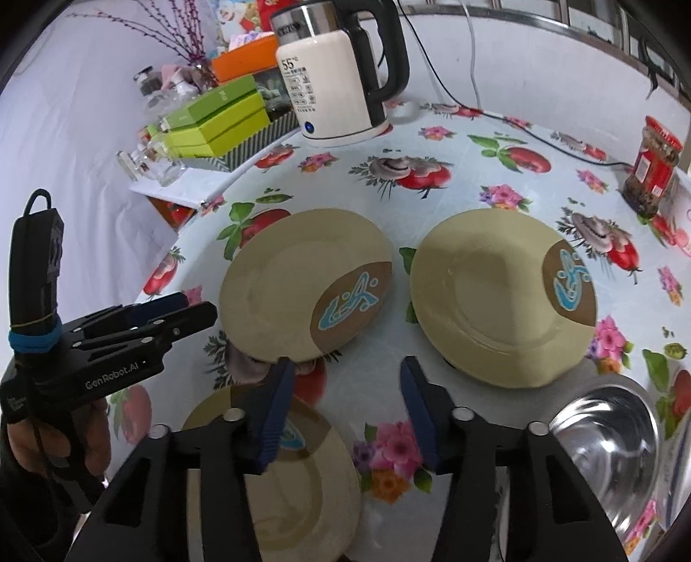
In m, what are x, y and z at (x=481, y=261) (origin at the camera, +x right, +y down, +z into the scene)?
(0.106, -0.025, 0.186)

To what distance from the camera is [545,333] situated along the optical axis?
0.468ft

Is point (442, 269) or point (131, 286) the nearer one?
point (442, 269)

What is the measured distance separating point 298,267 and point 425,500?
0.201 m

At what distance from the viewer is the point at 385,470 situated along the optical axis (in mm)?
135

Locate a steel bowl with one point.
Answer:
(613, 437)

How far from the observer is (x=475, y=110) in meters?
0.353

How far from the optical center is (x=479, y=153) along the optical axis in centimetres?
27.8

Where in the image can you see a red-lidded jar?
[652, 169]

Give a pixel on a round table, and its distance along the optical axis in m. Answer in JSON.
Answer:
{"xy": [510, 203], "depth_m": 0.221}

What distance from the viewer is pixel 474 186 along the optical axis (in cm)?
24.4

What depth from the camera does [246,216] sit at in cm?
30.5

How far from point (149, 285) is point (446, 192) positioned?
15.03 inches

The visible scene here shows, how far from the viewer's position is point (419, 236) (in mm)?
223

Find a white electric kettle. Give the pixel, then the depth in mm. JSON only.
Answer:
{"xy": [333, 82], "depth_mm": 270}

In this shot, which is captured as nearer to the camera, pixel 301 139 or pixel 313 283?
pixel 313 283

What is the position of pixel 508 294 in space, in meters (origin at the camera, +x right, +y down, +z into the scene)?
(0.119, 0.000, 0.168)

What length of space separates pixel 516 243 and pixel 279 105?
1.681 feet

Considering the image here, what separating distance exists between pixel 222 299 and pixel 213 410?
0.094 m

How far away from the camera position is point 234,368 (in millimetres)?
197

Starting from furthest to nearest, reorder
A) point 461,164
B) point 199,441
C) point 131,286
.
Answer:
point 131,286 > point 461,164 > point 199,441
